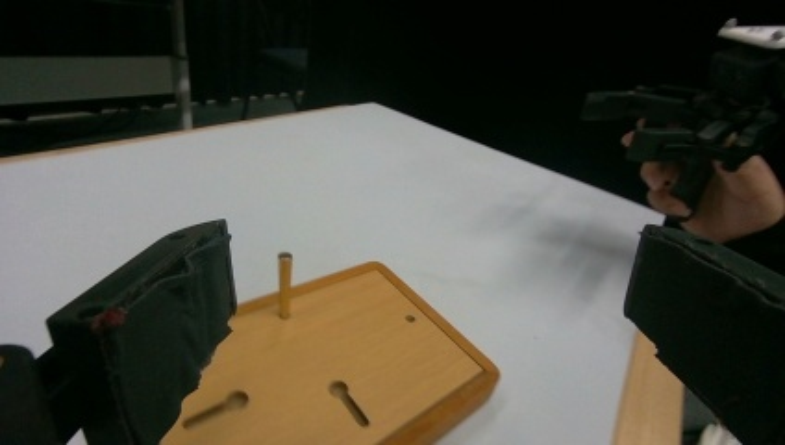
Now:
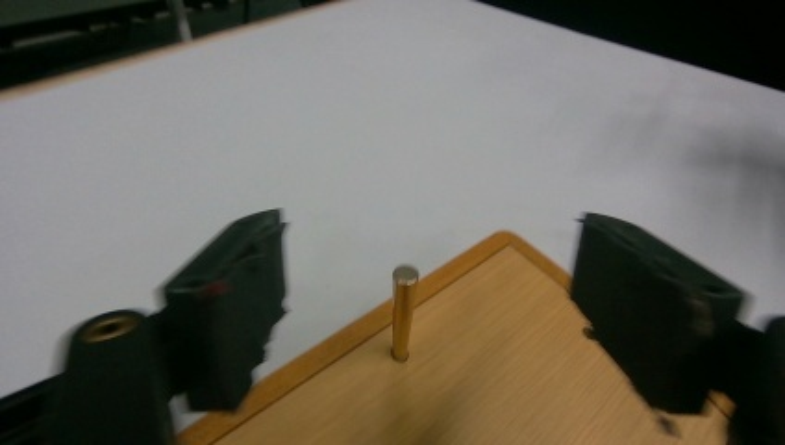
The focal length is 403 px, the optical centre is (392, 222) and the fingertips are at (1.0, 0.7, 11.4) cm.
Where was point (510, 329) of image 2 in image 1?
[359, 311]
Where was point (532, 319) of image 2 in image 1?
[375, 308]
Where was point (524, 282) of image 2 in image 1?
[379, 289]
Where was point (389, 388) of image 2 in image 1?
[271, 331]
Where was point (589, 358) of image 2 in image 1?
[403, 330]
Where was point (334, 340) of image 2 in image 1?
[245, 304]
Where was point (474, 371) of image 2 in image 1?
[328, 328]
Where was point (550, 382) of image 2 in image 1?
[373, 339]
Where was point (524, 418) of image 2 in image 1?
[350, 352]
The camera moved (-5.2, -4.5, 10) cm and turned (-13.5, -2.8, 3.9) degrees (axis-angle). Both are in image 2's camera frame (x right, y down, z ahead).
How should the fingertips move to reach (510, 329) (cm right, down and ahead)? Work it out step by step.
In image 1: (359, 311)
Lens distortion: small
Without the rotation = (359, 311) rotated by (13.5, 2.8, -3.9) degrees = (382, 216)
Parallax in x = 382 - 510 = -128 px
Pixels from centre = 382 - 392 = -10 px
Depth = (focal length · move right - pixels from centre · move ahead) / parallax = (403 · (-5.2) - (-10) · 10) / (-128) = (-2095.6 - (-100)) / (-128) = -1995.6 / (-128) = 15.6 cm
Right of the camera = (x - centre x) · depth / focal length = (510 - 392) · 15.6 / 403 = 4.6 cm
Down from the camera = (y - centre y) · depth / focal length = (329 - 222) · 15.6 / 403 = 4.1 cm
From the fingertips = (right, down, depth) - fingertips = (4.6, 4.1, 15.6) - (1.0, 0.7, 11.4) = (3.6, 3.4, 4.2) cm
Between the fingers? no
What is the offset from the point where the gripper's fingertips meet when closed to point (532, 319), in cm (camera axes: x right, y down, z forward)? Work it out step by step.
In image 1: (375, 308)
Lens distortion: small
Without the rotation = (375, 308) rotated by (13.5, 2.8, -3.9) degrees = (397, 212)
Parallax in x = 397 - 532 = -135 px
Pixels from centre = 397 - 392 = 5 px
Depth = (focal length · move right - pixels from centre · move ahead) / parallax = (403 · (-5.2) - 5 · 10) / (-135) = (-2095.6 - 50) / (-135) = -2145.6 / (-135) = 15.9 cm
Right of the camera = (x - centre x) · depth / focal length = (532 - 392) · 15.9 / 403 = 5.5 cm
Down from the camera = (y - centre y) · depth / focal length = (319 - 222) · 15.9 / 403 = 3.8 cm
From the fingertips = (right, down, depth) - fingertips = (5.5, 3.8, 15.9) - (1.0, 0.7, 11.4) = (4.5, 3.1, 4.5) cm
Between the fingers? no
